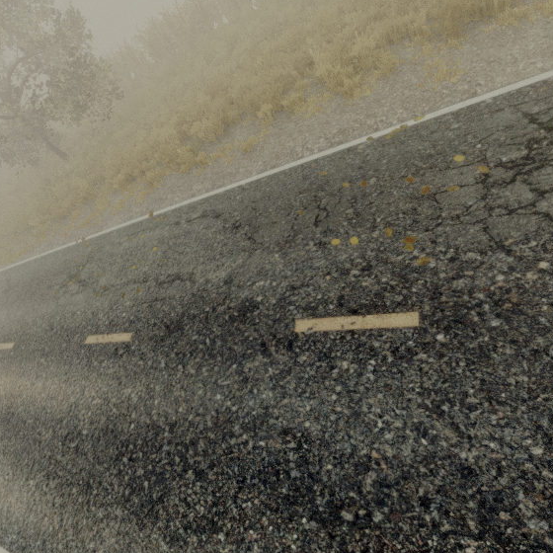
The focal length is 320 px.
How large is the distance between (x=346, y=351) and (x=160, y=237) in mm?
5474

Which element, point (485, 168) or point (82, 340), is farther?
point (82, 340)

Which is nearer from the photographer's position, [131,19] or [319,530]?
[319,530]

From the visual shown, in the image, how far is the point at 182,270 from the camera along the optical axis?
246 inches

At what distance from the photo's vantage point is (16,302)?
9.76 meters

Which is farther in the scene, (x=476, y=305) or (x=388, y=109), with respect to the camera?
(x=388, y=109)

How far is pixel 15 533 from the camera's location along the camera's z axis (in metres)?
4.84

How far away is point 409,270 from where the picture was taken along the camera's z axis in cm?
391

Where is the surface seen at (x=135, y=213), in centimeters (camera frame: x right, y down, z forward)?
(-421, -185, 930)

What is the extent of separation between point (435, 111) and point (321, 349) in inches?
171

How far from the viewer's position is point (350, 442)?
322cm

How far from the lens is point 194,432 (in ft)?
13.6

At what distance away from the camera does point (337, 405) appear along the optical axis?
136 inches

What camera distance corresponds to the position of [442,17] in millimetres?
6250

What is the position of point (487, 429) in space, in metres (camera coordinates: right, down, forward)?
(1.82, 1.33, 2.78)

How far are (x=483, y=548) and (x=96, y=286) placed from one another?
26.9ft

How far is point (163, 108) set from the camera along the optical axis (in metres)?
12.7

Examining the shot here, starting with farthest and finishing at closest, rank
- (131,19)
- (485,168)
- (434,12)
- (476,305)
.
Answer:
(131,19) → (434,12) → (485,168) → (476,305)

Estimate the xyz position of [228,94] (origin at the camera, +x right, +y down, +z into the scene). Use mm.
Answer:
(-1578, -5892, 10390)

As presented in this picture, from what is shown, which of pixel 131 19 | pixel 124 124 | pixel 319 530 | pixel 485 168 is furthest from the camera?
pixel 131 19

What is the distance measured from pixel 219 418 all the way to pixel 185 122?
1071cm

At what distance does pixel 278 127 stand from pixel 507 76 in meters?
4.47

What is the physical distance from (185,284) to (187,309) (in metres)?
0.61
